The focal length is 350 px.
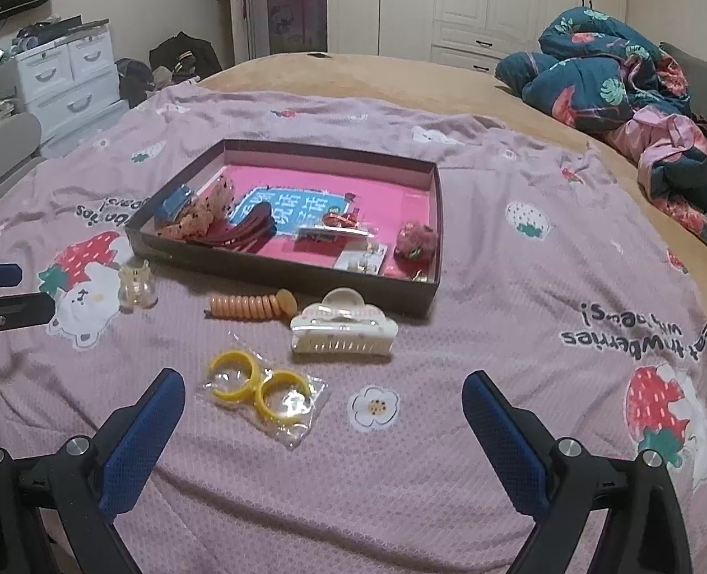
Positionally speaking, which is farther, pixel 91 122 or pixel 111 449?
pixel 91 122

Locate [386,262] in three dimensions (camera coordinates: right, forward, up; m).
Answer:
(0.031, 0.324, 0.023)

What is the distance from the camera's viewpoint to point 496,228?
363 millimetres

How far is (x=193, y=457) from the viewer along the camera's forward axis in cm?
18.0

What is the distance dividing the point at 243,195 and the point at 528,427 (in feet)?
1.30

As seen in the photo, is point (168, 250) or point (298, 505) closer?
point (298, 505)

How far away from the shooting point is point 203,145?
48.2 centimetres

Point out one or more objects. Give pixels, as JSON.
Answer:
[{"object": "crumpled floral quilt", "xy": [624, 73]}]

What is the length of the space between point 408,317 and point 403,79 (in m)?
1.03

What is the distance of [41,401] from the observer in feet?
0.58

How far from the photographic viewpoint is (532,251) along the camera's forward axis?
340 mm

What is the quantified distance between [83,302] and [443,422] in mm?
328

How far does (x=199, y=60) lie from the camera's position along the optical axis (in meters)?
1.75

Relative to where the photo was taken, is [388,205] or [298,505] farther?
[388,205]

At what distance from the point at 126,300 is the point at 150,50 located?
7.691 feet

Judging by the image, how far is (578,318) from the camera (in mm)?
282

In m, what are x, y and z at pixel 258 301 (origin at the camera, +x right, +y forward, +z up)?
(-0.076, 0.268, -0.011)

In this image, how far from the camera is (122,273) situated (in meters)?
0.26
